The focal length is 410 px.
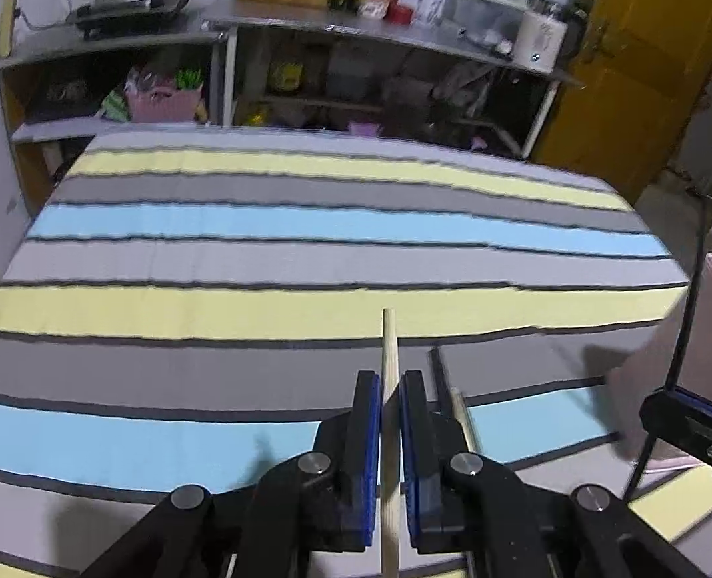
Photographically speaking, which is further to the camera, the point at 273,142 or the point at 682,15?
the point at 682,15

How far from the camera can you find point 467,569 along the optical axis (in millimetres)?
182

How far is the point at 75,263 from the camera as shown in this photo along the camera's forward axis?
0.276m

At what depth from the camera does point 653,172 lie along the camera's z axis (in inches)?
63.32

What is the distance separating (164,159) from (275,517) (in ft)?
1.389

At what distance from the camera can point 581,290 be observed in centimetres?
36.4

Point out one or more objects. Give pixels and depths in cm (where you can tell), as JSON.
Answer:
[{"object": "pale wooden chopstick", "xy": [389, 451]}, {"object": "striped cloth", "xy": [265, 237], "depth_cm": 33.6}, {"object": "dark chopstick", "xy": [436, 371], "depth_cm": 27.4}]

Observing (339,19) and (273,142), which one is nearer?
(273,142)

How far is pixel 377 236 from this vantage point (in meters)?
0.361

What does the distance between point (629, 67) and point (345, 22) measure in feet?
3.580

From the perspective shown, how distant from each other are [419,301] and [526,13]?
118.0cm

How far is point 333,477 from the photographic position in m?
0.080

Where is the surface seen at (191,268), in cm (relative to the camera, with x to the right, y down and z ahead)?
(-12.8, -1.5, 29.8)

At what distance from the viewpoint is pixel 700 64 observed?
1125 millimetres

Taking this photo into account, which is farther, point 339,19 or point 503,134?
point 503,134

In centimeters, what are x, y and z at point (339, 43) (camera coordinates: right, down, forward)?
(-7.4, -83.2, 121.7)

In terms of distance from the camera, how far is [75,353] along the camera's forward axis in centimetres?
22.7

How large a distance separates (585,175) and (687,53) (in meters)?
0.787
